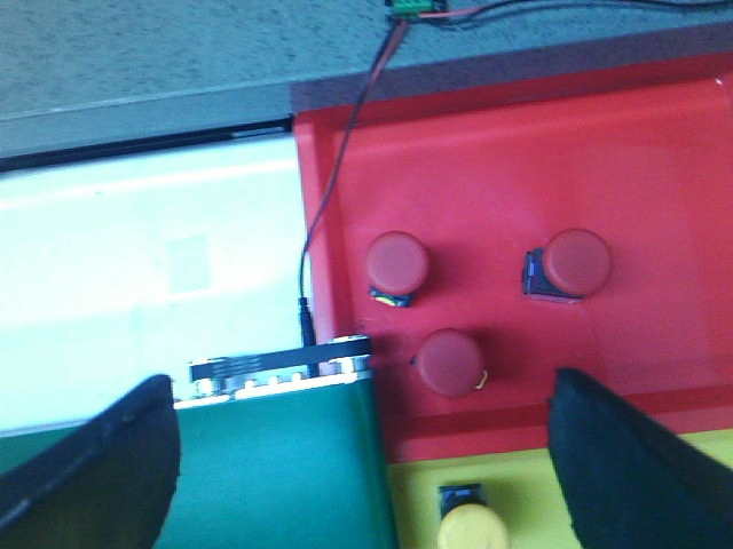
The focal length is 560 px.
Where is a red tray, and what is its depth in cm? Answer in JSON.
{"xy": [620, 153], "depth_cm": 40.3}
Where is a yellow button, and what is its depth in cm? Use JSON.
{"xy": [472, 526], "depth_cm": 29.5}
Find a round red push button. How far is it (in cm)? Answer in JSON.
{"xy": [576, 260], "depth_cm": 31.7}
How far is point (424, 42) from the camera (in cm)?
32.9
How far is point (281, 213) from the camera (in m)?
0.415
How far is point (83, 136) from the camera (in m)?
0.371
